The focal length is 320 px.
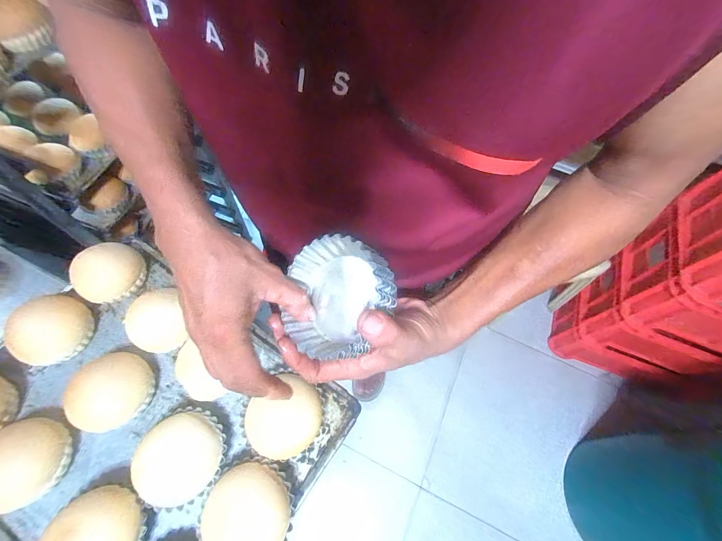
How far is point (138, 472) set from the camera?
1.120ft

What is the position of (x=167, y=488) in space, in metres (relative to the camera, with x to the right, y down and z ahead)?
(-0.210, 0.236, 0.343)

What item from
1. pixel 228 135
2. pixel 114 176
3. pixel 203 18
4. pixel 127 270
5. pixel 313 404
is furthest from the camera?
pixel 114 176

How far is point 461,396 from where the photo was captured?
1129 millimetres

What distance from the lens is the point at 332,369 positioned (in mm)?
277

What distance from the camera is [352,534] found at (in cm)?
106.8

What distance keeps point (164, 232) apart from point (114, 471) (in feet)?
1.06

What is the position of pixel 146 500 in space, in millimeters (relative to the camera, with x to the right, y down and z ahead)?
(-226, 242, 334)

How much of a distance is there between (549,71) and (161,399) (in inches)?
20.12

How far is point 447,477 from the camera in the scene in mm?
1032

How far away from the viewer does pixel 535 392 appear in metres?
1.16

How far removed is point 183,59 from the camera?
192 millimetres

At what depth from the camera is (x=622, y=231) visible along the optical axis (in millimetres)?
273

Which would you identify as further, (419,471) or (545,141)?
(419,471)

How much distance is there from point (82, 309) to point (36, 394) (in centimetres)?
11.8

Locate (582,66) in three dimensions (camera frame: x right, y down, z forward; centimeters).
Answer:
(10.5, -9.7, 15.1)

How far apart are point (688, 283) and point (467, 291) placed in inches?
32.48

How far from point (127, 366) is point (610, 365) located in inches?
55.65

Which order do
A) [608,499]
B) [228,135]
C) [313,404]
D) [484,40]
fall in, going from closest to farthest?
[484,40], [228,135], [313,404], [608,499]

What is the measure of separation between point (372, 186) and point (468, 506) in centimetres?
117.2

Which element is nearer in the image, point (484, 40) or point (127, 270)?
point (484, 40)

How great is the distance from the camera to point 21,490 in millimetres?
339

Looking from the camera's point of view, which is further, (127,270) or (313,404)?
(127,270)
